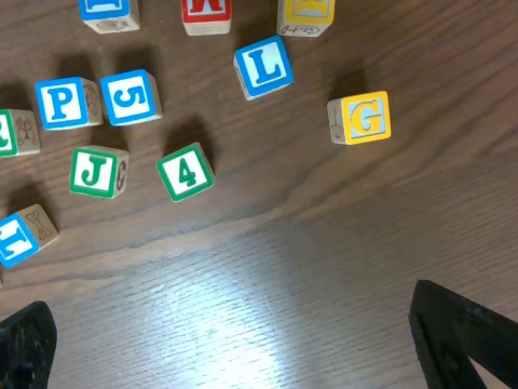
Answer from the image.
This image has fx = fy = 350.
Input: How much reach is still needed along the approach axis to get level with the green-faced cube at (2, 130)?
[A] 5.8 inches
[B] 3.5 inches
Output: [A]
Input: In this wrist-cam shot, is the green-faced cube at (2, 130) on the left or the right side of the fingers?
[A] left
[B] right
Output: [A]
